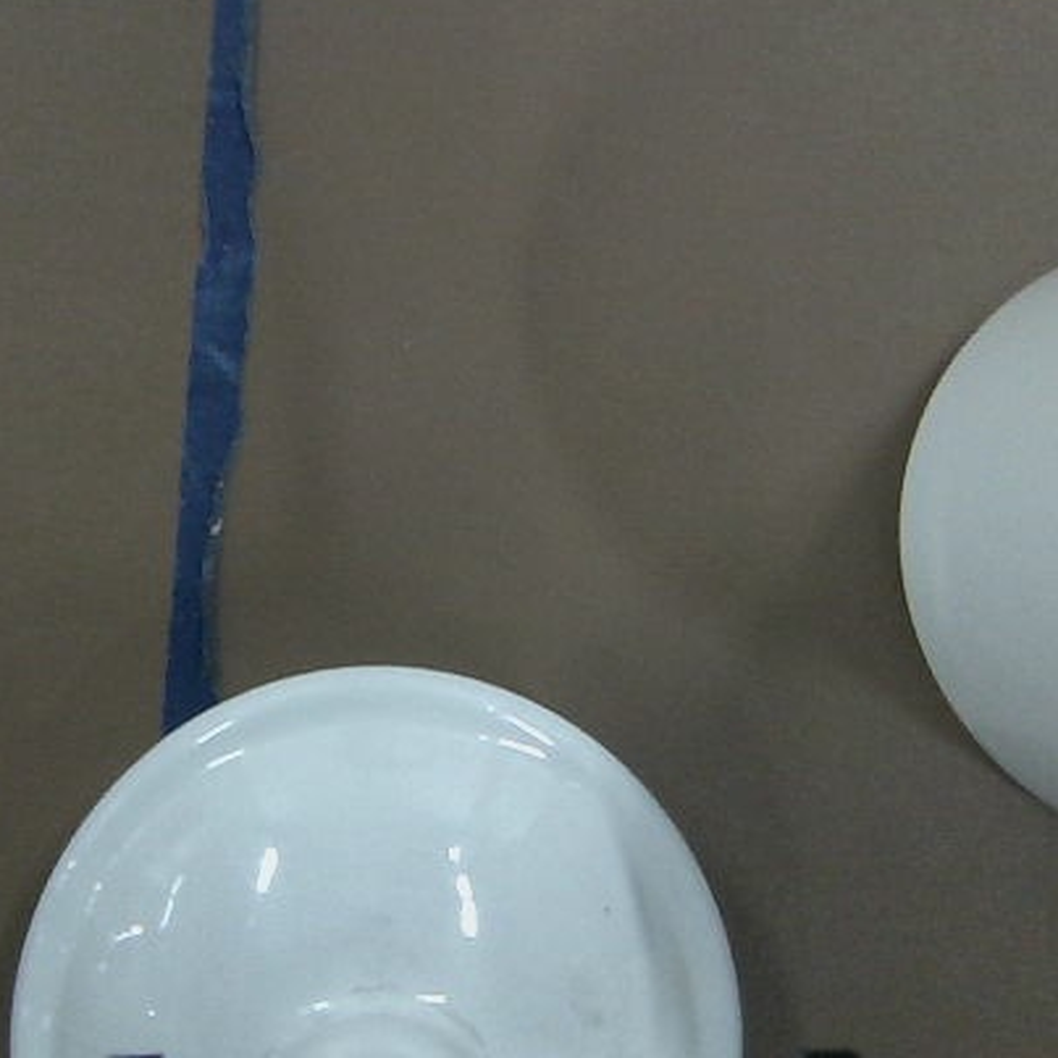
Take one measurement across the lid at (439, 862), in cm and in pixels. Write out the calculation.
Actual size ≈ 9.4 cm
Edge pixels: (59, 862), (694, 862)
Size in pixels = 694 - 59 = 635 px
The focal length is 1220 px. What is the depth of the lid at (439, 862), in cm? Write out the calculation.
Depth = focal length * actual size / size in pixels = 1220 * 9.4 / 635 = 18.1 cm
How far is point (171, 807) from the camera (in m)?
0.179
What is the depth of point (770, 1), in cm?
20.6
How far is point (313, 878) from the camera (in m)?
0.176
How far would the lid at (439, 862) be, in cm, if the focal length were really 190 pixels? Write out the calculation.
Depth = focal length * actual size / size in pixels = 190 * 9.4 / 635 = 2.8 cm
